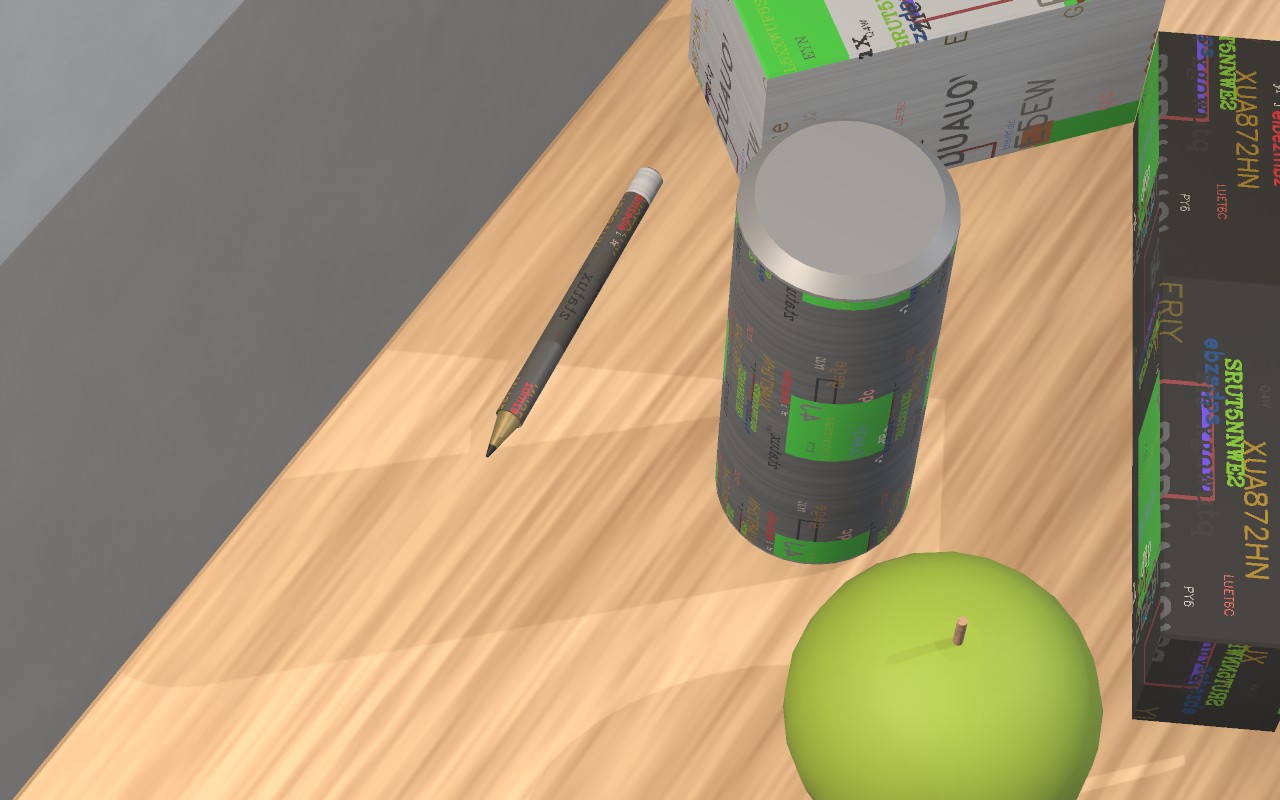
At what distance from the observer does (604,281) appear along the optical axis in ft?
2.771

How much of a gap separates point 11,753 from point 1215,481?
2.697ft

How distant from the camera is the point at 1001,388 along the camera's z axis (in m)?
0.833

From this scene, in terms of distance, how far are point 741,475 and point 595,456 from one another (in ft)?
0.184

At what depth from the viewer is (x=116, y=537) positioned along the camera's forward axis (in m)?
1.422

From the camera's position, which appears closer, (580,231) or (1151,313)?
(1151,313)

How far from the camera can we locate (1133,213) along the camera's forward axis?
0.863 m

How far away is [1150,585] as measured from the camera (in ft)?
2.510

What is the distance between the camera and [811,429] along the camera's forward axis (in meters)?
0.740

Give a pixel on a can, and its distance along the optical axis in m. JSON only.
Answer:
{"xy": [832, 335], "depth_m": 0.704}

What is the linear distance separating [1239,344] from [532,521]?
19.4 centimetres

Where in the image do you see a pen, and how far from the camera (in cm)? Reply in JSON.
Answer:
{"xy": [574, 306], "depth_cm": 83.6}

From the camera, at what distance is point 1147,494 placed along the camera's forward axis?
78.5cm

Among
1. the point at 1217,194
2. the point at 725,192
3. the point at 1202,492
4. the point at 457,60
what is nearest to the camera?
the point at 1202,492

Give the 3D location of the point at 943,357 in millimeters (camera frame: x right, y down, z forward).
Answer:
(85, -12, 838)

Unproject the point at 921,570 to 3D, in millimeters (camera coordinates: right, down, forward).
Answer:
(68, 41, 726)

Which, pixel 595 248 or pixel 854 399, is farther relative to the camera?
pixel 595 248

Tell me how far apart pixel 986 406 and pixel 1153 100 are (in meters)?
0.099

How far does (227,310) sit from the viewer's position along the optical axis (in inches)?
55.46
